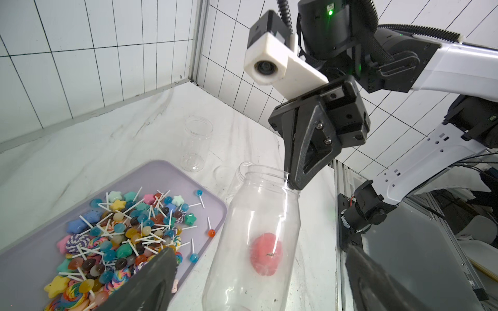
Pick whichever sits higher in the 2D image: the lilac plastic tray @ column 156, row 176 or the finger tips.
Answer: The lilac plastic tray @ column 156, row 176
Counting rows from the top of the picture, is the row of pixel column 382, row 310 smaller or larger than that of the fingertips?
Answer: Larger
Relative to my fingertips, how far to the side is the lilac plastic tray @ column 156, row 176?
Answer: Left 22.9 cm
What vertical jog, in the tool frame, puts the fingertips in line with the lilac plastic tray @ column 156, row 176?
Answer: Down 12.9 cm
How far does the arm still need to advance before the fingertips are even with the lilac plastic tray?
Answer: 27.1 cm
